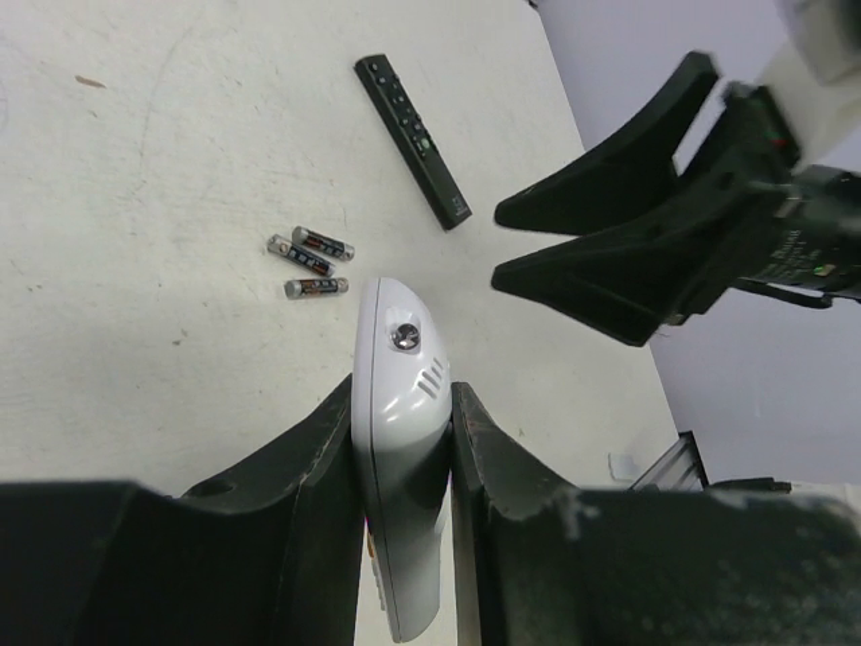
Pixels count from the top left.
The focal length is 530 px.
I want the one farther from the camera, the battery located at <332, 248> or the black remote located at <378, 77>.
The black remote.
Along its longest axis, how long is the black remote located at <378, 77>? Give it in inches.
5.8 in.
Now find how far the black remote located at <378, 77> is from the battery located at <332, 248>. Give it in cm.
17.1 cm.
